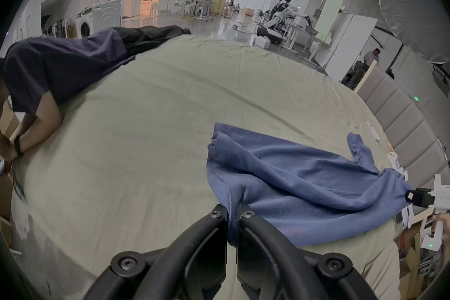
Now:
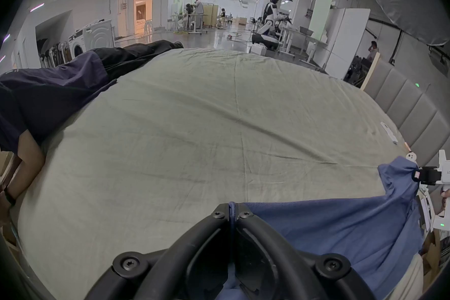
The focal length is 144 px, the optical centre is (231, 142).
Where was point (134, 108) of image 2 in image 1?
[155, 81]
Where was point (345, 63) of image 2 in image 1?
[346, 66]
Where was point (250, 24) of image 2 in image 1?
[257, 15]
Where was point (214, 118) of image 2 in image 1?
[222, 95]
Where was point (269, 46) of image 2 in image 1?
[273, 40]
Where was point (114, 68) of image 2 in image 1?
[132, 47]
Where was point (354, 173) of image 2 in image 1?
[330, 152]
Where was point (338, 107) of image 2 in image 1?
[326, 102]
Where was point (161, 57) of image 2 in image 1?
[174, 41]
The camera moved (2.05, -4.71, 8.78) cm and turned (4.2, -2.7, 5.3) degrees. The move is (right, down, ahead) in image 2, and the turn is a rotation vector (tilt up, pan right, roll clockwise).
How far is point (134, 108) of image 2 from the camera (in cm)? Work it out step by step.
Same point in image 1: (155, 81)
Lens distortion: too large to triangulate
Depth ~ 29.8 cm
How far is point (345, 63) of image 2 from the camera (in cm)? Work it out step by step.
Same point in image 1: (346, 66)
Lens distortion: too large to triangulate
Depth ~ 189.3 cm
